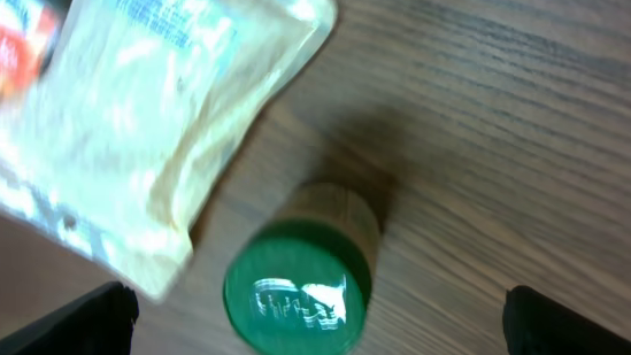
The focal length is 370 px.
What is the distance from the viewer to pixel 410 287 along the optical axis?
0.24m

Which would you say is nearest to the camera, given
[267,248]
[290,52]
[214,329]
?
[267,248]

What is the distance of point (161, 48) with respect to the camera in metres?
0.20

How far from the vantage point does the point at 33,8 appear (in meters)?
0.22

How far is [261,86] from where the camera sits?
0.20 metres

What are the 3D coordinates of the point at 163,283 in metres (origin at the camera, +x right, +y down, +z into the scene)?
(-0.106, 0.074, 0.265)

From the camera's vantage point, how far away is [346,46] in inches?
8.25

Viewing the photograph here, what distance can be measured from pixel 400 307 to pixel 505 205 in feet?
0.31

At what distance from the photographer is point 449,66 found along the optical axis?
0.656 ft

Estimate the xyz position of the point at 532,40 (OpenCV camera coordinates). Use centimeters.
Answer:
(11.3, -7.1, 18.8)

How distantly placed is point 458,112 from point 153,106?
170 millimetres

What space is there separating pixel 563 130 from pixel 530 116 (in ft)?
0.06

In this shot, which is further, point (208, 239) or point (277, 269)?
point (208, 239)

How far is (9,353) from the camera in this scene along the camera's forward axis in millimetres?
64

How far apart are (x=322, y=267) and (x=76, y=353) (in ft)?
0.31

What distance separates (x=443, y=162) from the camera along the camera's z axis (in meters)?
0.21

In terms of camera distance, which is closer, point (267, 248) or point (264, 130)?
point (267, 248)

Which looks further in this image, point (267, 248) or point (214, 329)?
point (214, 329)

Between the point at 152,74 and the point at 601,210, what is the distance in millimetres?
259

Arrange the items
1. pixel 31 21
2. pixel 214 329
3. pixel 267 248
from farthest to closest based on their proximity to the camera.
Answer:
pixel 214 329 → pixel 31 21 → pixel 267 248

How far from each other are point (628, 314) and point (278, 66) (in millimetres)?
249

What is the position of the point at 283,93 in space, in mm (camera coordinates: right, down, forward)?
(-19, -51, 225)

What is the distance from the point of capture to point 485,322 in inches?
9.31
